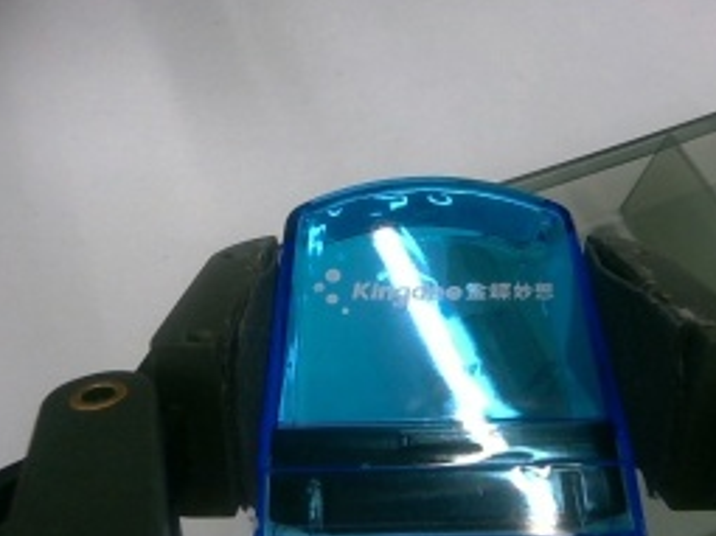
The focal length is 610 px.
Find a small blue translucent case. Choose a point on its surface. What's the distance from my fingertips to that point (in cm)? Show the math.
Where the fingertips would meet: pixel (434, 332), depth ≈ 11.2 cm
Small blue translucent case: pixel (447, 450), depth ≈ 8.1 cm
Ahead = object depth - fingertip depth = 8.1 - 11.2 = -3.1 cm
Right of the fingertips ≈ -0.1 cm
Down from the fingertips ≈ 1.4 cm
Total distance = sqrt(ahead^2 + right^2 + down^2) = sqrt((-3.1)^2 + (-0.1)^2 + 1.4^2) = 3.4 cm
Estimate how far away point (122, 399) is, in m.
0.069
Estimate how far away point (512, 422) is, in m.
0.083
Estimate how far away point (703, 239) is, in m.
0.165
